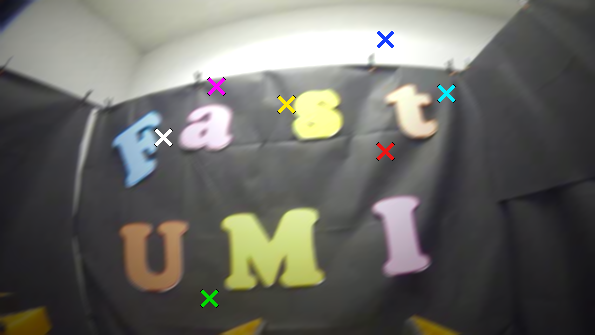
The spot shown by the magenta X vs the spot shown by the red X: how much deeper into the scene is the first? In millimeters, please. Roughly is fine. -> From the camera, the spot shown by the magenta X is more distant than the spot shown by the red X by 235 millimetres.
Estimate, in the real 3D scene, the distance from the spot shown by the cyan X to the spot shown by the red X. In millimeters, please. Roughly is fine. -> The spot shown by the red X lies at a distance from the spot shown by the cyan X of about 487 millimetres.
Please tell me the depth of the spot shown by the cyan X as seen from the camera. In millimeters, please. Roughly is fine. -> The spot shown by the cyan X has a depth from the camera of 1100 millimetres.
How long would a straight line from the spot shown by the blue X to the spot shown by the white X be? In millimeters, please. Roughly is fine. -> Taking depth into account, the spot shown by the blue X and the spot shown by the white X are 1485 millimetres apart.
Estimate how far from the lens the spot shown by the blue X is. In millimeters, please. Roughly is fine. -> Relative to the camera, the spot shown by the blue X sits at a depth of 1582 millimetres.
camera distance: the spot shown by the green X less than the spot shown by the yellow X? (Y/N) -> Y
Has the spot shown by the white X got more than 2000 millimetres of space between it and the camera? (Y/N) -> N
